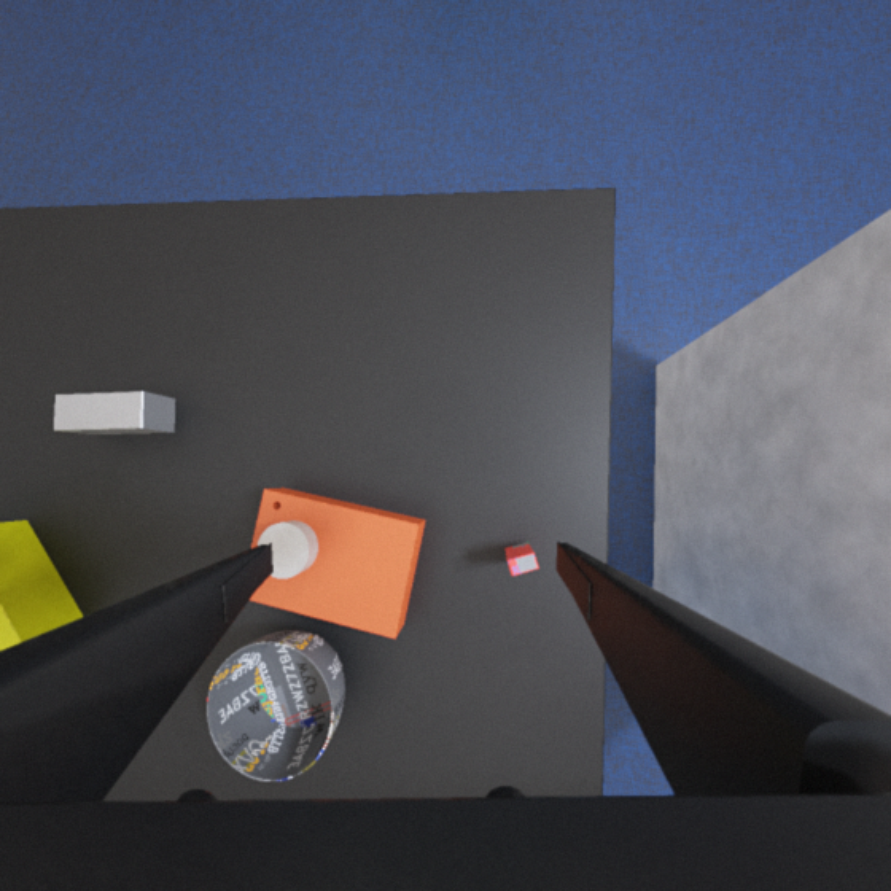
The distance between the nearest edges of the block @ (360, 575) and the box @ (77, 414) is 127 mm.
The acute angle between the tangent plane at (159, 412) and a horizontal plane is 90°.
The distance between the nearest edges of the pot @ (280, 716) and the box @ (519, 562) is 167 mm.
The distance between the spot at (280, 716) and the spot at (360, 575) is 161 mm.
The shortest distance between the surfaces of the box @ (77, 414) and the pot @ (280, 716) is 212 mm.
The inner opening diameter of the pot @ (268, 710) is 103 mm.
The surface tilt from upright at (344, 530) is 90°.
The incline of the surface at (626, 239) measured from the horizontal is 0°.
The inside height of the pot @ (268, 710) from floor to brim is 49 mm.
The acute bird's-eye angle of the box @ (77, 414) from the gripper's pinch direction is 1°.
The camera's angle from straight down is 8°.
